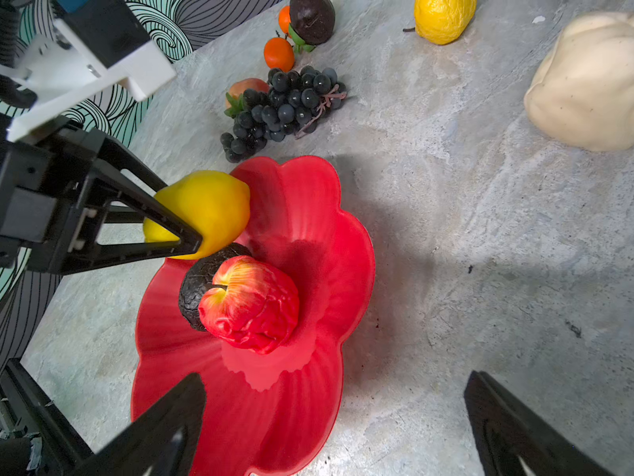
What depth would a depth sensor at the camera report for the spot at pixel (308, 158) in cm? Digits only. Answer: 23
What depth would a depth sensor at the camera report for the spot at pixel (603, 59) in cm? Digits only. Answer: 12
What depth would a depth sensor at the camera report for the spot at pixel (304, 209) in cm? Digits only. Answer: 25
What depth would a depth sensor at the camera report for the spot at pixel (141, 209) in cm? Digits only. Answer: 18
